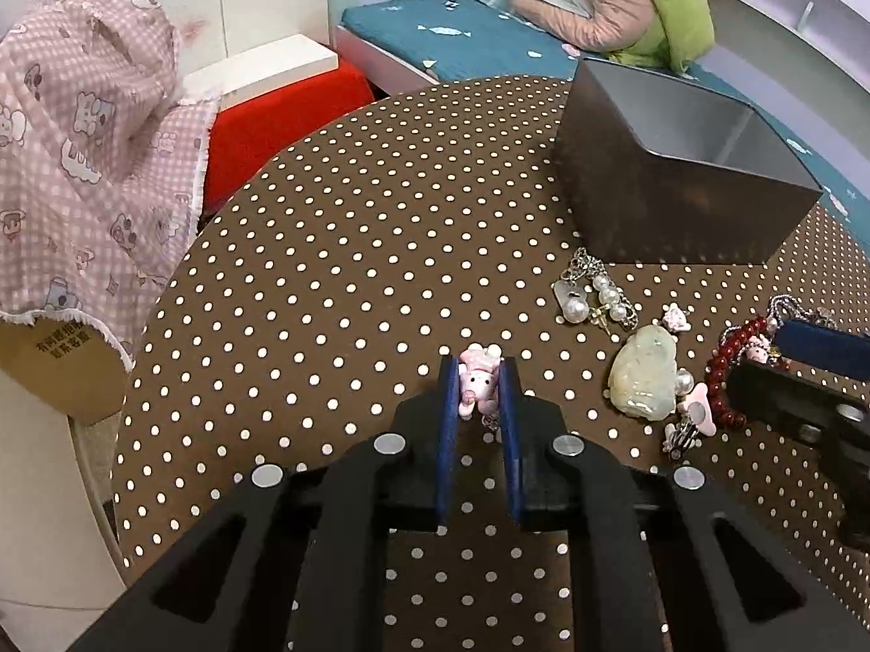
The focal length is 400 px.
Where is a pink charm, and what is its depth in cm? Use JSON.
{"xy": [478, 365], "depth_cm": 12.4}
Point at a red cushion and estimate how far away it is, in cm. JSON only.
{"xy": [249, 132], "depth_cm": 89.1}
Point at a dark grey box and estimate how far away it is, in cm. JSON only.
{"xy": [672, 173], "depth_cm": 14.6}
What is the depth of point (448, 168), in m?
0.219
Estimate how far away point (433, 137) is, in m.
0.237
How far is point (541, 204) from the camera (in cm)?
21.2
